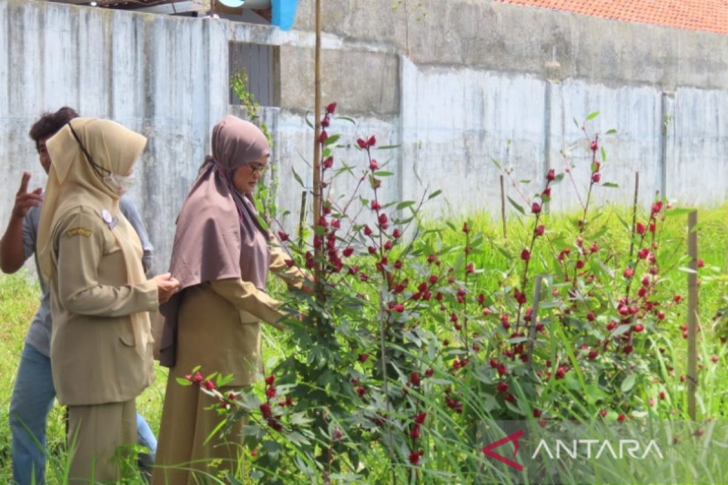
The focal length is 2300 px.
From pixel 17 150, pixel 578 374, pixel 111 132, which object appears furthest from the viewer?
pixel 17 150

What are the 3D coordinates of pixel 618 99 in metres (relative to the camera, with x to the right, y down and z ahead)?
(3.18, -1.79, 28.77)

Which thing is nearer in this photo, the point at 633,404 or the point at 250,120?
the point at 633,404

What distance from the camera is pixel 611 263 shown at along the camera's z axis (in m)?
9.66

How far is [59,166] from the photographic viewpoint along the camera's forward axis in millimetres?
8047

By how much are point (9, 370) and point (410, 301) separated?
666 centimetres

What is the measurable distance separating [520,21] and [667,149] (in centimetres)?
494

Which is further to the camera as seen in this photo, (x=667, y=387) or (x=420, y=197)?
(x=420, y=197)

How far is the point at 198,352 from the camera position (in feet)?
27.8

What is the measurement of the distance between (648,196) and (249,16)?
729cm

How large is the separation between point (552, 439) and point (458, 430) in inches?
20.3

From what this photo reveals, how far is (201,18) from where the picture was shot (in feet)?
64.3

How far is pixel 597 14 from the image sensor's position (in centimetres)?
3116

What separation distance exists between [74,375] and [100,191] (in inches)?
25.9

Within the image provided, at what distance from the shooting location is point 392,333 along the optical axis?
692 centimetres

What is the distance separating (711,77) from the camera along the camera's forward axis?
105ft

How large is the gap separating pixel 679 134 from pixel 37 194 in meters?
22.6

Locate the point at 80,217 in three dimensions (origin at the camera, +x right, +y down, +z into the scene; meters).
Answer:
(-0.97, -0.08, 7.85)

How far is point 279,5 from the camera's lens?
2105 cm

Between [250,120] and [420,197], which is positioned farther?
[420,197]

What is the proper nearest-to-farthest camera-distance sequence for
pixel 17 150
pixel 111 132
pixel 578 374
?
pixel 578 374
pixel 111 132
pixel 17 150

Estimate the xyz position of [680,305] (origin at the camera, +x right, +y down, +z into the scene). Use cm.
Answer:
(154, 31, 1119)

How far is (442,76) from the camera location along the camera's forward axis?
24484 mm
